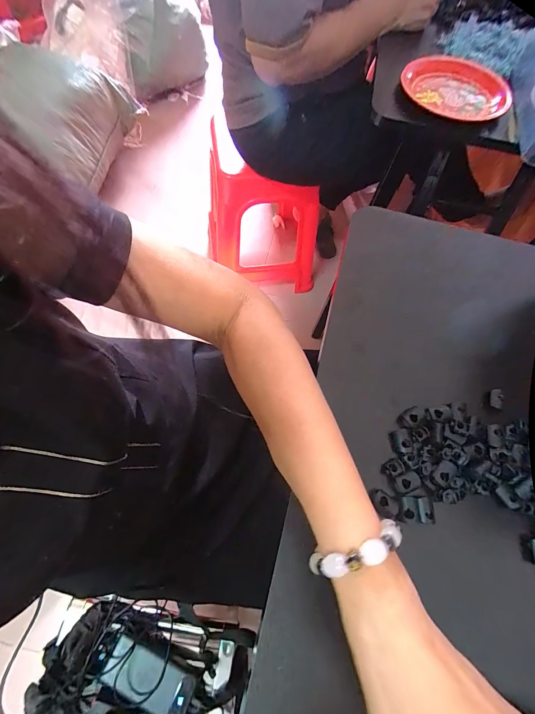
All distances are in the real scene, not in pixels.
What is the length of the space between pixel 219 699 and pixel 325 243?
4.069ft

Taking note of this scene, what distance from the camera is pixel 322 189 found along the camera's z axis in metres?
0.78

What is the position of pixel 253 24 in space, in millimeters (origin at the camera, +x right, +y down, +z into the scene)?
(-22, -536, 478)

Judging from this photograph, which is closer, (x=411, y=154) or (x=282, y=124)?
(x=411, y=154)

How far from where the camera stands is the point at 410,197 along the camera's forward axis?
0.61 metres

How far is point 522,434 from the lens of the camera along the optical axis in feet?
0.87

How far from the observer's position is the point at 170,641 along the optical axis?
52.8 centimetres

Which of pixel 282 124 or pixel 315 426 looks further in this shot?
pixel 282 124

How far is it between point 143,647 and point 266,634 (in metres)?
0.34

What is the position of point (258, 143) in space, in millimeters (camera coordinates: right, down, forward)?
(-19, -470, 653)

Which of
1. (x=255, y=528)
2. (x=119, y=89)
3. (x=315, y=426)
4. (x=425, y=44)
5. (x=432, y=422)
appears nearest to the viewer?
(x=315, y=426)

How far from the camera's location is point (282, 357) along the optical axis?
21.0cm

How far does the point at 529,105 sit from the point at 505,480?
0.55 m

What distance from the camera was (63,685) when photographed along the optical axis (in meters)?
0.46

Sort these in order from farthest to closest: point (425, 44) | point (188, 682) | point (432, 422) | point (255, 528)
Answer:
point (425, 44)
point (188, 682)
point (255, 528)
point (432, 422)

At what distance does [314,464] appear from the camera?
0.18m

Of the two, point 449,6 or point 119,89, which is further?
point 119,89

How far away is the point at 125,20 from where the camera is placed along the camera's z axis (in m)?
1.23

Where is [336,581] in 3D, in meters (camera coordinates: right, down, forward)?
(0.035, 0.113, 0.149)

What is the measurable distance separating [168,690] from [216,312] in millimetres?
634

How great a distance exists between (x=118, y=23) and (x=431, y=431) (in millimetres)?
1925

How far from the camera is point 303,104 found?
0.56 metres

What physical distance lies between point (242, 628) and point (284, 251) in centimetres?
125.2
